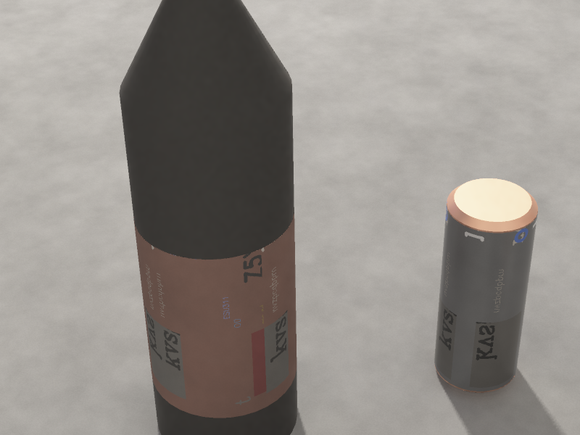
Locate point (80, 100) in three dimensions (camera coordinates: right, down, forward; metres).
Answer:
(-0.192, -0.107, 1.044)

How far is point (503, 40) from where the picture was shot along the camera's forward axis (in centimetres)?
112.9

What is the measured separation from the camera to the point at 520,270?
674 millimetres

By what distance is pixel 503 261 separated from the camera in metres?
0.663

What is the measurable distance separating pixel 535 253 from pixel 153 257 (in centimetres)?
34.9

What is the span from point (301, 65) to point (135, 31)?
185mm

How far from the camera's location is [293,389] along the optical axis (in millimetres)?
688

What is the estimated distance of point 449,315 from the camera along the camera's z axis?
0.702 metres

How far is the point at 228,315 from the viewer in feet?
2.016

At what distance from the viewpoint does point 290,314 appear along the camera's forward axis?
2.131 feet

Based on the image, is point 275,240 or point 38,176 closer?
point 275,240

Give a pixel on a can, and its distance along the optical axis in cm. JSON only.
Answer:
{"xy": [483, 283], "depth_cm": 67.3}

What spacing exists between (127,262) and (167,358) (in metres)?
0.211

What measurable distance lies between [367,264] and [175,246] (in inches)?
10.79

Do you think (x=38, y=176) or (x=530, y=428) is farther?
(x=38, y=176)

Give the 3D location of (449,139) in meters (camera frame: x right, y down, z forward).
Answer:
(0.136, -0.067, 0.979)

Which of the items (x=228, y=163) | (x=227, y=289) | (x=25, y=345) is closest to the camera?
(x=228, y=163)

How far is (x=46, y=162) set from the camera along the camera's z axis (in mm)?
960
